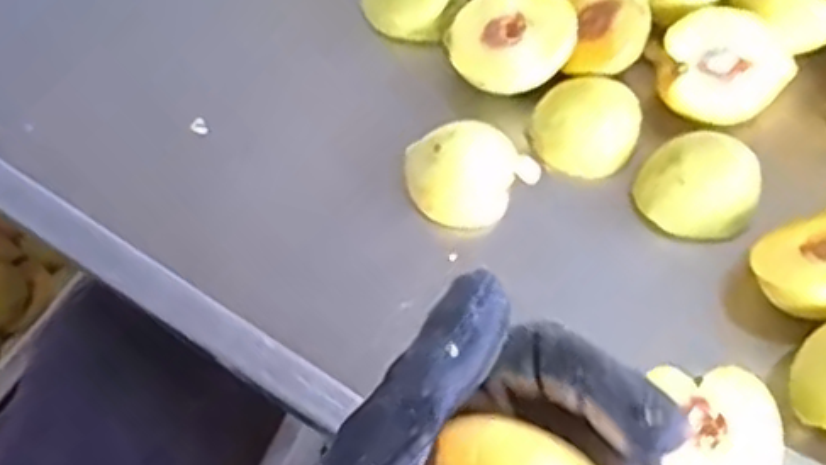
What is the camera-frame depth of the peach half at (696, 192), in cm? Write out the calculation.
Edges: (631, 186), (762, 186)
True size across the view ~ 6.9 cm
Apparent size = 762 - 631 = 131 px
Focal length ~ 990 px
Depth = focal length * true size / apparent size = 990 * 6.9 / 131 = 52.1 cm
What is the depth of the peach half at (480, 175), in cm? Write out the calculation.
Edges: (503, 133), (423, 215)
True size across the view ~ 6.2 cm
Apparent size = sqrt((503 - 423)**2 + (215 - 133)**2) = 115 px
Depth = focal length * true size / apparent size = 990 * 6.2 / 115 = 53.4 cm
